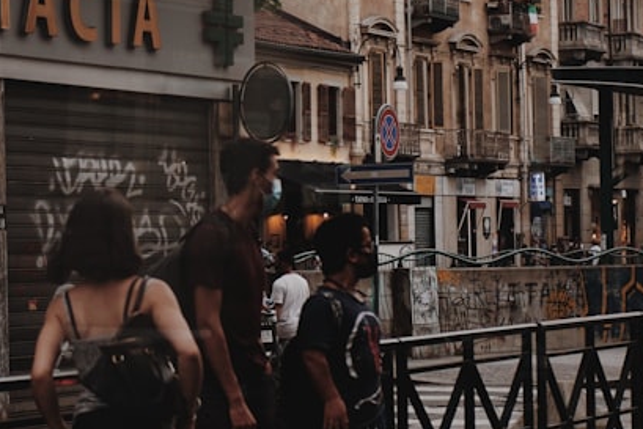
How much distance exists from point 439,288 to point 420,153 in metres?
15.5

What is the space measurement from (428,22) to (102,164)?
11.9 ft

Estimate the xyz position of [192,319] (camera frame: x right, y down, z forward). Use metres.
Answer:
(-0.41, 0.33, 5.71)

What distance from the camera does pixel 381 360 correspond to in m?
6.76

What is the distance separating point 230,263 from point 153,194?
0.39 m

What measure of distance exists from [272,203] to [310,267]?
13.0m

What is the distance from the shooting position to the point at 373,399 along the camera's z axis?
21.5 ft

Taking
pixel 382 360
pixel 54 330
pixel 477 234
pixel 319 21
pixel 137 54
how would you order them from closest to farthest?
1. pixel 54 330
2. pixel 137 54
3. pixel 382 360
4. pixel 319 21
5. pixel 477 234

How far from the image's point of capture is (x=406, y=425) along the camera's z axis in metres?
7.50

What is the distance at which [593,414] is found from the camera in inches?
365

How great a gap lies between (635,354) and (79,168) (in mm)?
4848

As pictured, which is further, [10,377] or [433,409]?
[433,409]

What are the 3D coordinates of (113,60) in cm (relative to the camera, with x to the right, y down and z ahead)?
(-66, -49, 573)

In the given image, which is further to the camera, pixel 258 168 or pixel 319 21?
pixel 319 21

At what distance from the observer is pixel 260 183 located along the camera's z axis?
5890 millimetres

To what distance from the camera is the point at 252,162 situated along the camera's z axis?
5868 mm

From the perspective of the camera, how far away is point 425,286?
23.9 meters

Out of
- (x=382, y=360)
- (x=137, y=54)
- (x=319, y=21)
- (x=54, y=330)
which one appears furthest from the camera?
(x=319, y=21)

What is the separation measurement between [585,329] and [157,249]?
11.5 ft

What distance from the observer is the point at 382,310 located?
2319 cm

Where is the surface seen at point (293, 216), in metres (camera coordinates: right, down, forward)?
(-0.12, 0.01, 7.73)

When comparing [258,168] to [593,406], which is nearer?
[258,168]

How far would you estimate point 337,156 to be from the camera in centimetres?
794
